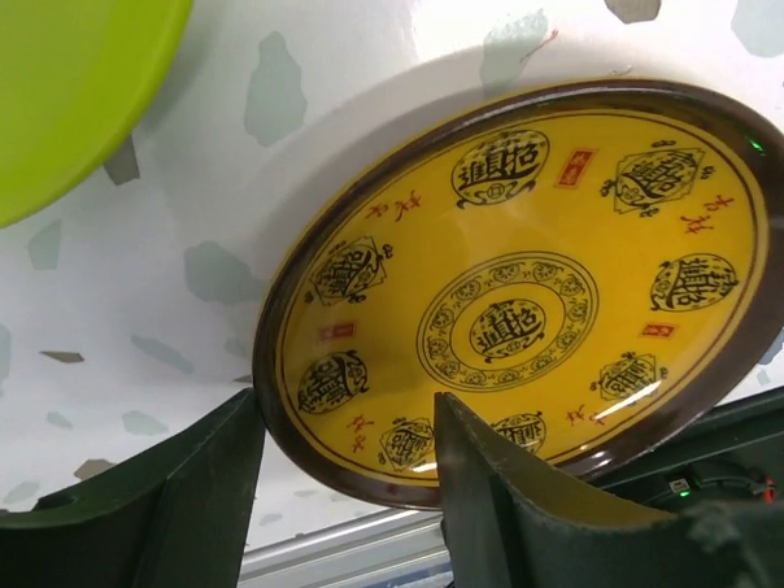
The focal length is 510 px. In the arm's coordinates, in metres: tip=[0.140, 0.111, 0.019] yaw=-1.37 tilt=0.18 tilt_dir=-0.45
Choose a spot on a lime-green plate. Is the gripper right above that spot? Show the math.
Lime-green plate: pixel (55, 77)
Going straight down, the gripper lands at: (348, 390)
Offset right in the image ≈ -0.048 m
Offset up in the image ≈ 0.089 m
Image right, in the arm's axes = (cos(yaw), sin(yaw)) = (cos(-1.37), sin(-1.37)) = (0.199, -0.980)
Image up, in the arm's axes = (-sin(yaw), cos(yaw)) = (0.980, 0.199)
Move = offset right * image right + offset up * image up = -0.048 * (0.199, -0.980) + 0.089 * (0.980, 0.199) = (0.078, 0.065) m
Target = tip + move = (0.140, 0.111) + (0.078, 0.065) = (0.218, 0.176) m
Distance to move = sqrt(0.078^2 + 0.065^2) = 0.102 m
Lined up (within 0.02 m)? 0.102 >= 0.02, so no
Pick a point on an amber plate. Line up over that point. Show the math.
Amber plate: pixel (560, 260)
Going straight down, the gripper lands at: (348, 390)
Offset right in the image ≈ 0.059 m
Offset up in the image ≈ 0.038 m
Image right, in the arm's axes = (cos(yaw), sin(yaw)) = (cos(-1.37), sin(-1.37)) = (0.199, -0.980)
Image up, in the arm's axes = (-sin(yaw), cos(yaw)) = (0.980, 0.199)
Move = offset right * image right + offset up * image up = 0.059 * (0.199, -0.980) + 0.038 * (0.980, 0.199) = (0.049, -0.050) m
Target = tip + move = (0.140, 0.111) + (0.049, -0.050) = (0.189, 0.061) m
Distance to move = sqrt(0.049^2 + (-0.050)^2) = 0.070 m
Lined up already (within 0.02 m)? 0.070 >= 0.02, so no
